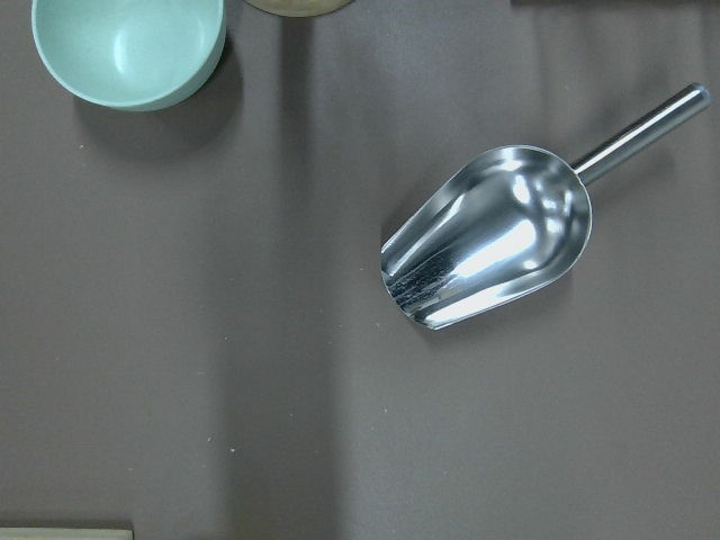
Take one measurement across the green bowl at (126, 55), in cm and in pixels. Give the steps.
Real size ≈ 12.1 cm
Edges: (41, 55), (219, 55)
Apparent size = 219 - 41 = 178 px
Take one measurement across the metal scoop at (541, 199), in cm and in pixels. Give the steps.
Real size ≈ 24.2 cm
Edges: (400, 305), (695, 84)
Apparent size = sqrt((695 - 400)^2 + (305 - 84)^2) = 369 px
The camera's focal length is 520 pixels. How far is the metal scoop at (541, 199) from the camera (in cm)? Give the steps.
Distance = focal length * real size / apparent size = 520 * 24.2 / 369 = 34.1 cm
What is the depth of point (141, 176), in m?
0.405
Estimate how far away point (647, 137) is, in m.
0.341
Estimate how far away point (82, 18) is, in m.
0.384
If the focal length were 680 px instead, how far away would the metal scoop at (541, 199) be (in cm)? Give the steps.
Distance = focal length * real size / apparent size = 680 * 24.2 / 369 = 44.6 cm
